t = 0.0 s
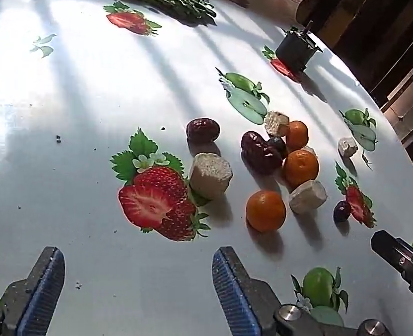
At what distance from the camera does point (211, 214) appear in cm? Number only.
22.7

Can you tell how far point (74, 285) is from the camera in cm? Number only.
14.8

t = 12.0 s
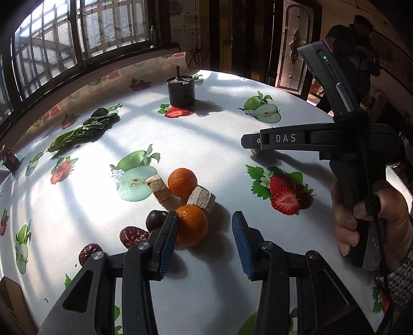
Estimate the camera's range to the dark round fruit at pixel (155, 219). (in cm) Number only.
13.0

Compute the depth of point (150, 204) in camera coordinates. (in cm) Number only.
16.4

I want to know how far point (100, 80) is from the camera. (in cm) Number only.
36.1

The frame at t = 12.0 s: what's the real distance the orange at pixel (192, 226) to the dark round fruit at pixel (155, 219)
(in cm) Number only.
3.6

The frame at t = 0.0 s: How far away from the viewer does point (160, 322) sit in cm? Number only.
16.0

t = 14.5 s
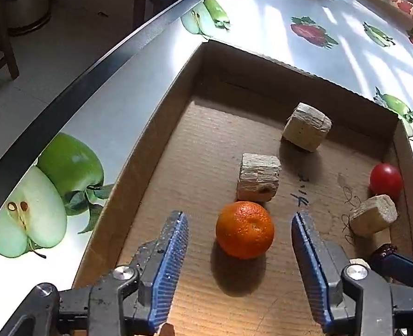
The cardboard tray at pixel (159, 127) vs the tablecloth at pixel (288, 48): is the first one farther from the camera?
No.

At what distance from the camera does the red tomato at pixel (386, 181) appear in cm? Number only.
19.3

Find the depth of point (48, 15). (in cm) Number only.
144.8

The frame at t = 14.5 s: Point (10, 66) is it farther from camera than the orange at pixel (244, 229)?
Yes.

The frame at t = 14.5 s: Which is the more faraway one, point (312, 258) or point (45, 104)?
point (45, 104)

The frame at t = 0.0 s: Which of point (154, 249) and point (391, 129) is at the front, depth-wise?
point (154, 249)

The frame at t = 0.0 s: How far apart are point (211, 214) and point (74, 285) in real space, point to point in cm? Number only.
11.3

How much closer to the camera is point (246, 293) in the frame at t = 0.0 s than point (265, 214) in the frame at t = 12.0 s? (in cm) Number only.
6.4

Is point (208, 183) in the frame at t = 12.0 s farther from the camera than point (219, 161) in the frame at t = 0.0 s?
No.

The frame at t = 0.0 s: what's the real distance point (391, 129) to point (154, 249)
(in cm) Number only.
48.7

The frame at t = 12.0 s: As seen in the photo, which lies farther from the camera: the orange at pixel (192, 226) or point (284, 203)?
point (284, 203)

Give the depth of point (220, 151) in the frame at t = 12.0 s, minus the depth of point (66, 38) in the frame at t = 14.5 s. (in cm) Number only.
-117.2

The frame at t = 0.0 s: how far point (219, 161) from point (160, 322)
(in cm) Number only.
12.4

